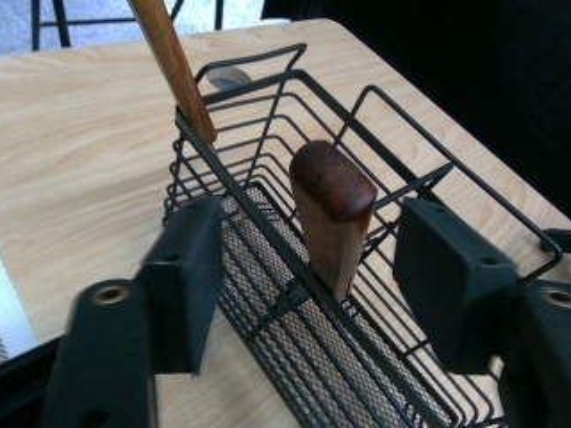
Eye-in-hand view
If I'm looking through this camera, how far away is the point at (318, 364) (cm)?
roughly 24.7 centimetres
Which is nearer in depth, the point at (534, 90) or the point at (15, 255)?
the point at (15, 255)
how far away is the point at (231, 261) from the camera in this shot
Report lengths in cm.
roughly 27.6 centimetres
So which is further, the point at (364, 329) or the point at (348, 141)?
the point at (348, 141)
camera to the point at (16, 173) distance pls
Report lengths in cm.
roughly 26.5 centimetres
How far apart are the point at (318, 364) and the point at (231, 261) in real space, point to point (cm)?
roughly 9.1 centimetres
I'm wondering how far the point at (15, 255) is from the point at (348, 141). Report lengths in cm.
roughly 30.7 centimetres
